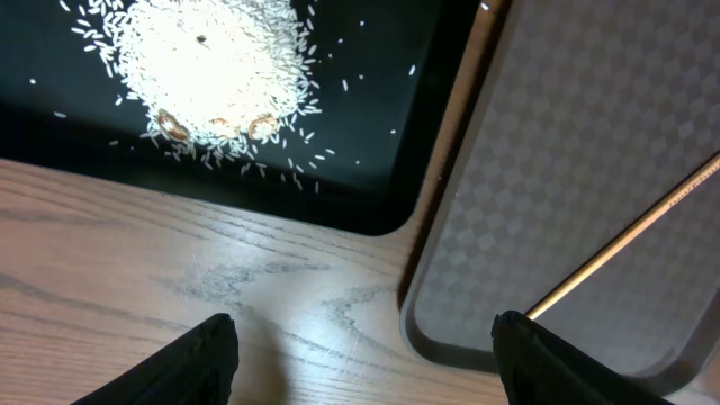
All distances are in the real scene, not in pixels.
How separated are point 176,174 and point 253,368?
0.534 ft

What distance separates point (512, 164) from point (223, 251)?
0.22 meters

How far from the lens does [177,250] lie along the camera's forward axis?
252mm

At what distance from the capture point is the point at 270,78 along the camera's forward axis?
0.740ft

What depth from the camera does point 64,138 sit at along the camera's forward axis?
22.0 cm

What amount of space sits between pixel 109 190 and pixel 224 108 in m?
0.09

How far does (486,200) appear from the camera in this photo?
0.885 feet

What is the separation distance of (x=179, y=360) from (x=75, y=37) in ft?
0.73

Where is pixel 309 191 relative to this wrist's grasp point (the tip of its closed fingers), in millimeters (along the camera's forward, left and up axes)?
(154, 35, 42)

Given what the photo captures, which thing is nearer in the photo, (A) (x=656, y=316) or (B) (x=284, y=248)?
(B) (x=284, y=248)

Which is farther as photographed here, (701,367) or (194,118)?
(701,367)

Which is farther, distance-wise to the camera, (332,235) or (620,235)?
(620,235)

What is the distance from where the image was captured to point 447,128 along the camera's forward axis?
254 mm

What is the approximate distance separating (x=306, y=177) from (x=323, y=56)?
77mm

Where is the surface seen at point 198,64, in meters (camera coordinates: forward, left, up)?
(0.218, 0.099, 0.083)

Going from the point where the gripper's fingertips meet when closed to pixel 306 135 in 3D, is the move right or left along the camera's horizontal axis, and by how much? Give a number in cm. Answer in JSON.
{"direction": "left", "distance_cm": 3.6}

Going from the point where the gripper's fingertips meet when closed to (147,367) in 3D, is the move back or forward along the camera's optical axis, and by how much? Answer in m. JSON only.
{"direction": "back", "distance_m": 0.028}

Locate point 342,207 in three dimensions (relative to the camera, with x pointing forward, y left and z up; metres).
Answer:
(0.251, 0.014, -0.003)

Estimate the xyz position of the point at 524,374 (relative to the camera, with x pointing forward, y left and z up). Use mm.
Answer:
(80, -36, -38)

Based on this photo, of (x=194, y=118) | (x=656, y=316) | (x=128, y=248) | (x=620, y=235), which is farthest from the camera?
(x=656, y=316)

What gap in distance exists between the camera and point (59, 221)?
9.26 inches

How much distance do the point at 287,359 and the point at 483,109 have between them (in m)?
0.24

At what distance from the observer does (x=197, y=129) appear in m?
0.23

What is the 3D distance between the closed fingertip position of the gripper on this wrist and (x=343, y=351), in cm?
21.8

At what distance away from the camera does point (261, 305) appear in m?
0.27

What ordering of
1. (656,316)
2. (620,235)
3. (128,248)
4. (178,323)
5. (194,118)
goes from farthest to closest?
(656,316) > (620,235) > (178,323) > (128,248) > (194,118)

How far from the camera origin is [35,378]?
10.38 inches
